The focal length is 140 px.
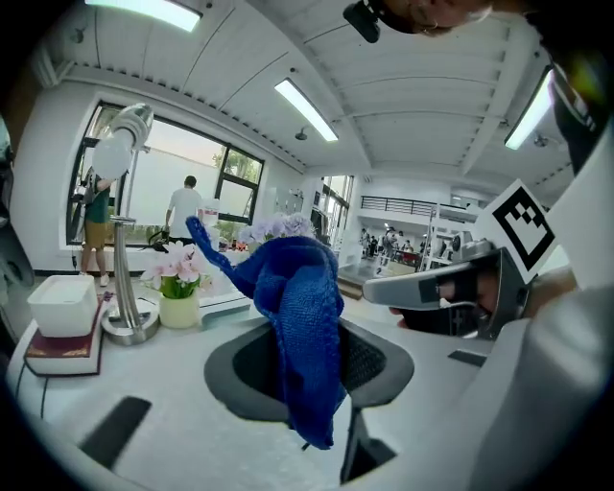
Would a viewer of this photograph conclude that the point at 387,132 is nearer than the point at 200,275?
No

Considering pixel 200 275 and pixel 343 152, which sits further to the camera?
pixel 343 152

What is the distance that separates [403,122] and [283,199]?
2611 mm

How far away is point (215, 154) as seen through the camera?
2310mm

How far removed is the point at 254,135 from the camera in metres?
2.470

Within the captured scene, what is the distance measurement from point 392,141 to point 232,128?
2.912 m

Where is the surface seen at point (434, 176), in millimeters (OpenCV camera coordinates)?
(2552, -1361, 2216)

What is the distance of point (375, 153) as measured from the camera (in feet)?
8.395

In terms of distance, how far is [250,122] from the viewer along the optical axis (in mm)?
2146

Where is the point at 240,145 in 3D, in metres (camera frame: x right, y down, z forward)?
(-1.405, -2.073, 2.525)

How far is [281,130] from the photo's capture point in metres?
2.390

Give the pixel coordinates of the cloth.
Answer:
(298, 316)

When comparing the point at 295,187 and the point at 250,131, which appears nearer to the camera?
the point at 250,131

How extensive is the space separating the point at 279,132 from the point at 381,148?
79.63 inches

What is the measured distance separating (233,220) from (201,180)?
1049 mm

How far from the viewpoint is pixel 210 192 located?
7.998 feet

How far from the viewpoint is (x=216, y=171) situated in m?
2.420

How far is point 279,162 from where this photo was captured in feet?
10.881
